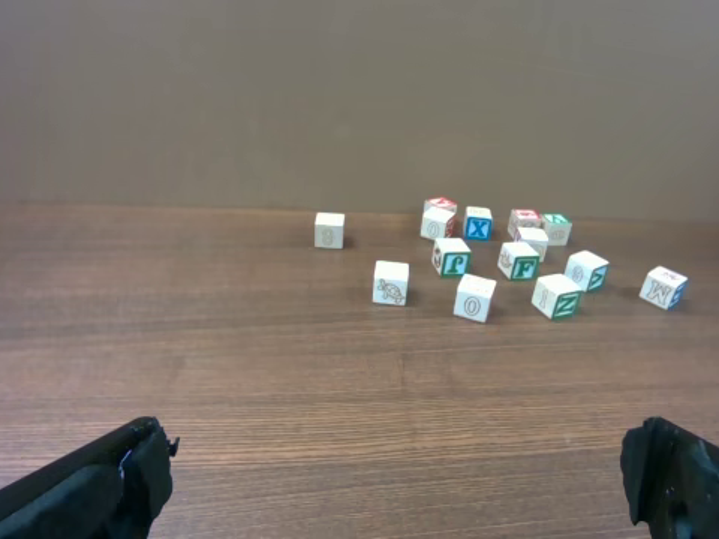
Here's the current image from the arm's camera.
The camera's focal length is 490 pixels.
estimated depth of the wall located at (405, 90) - 57 cm
farther item, point (280, 415) vs point (551, 113) - point (551, 113)
point (48, 403) ↔ point (450, 472) distance - 26 cm
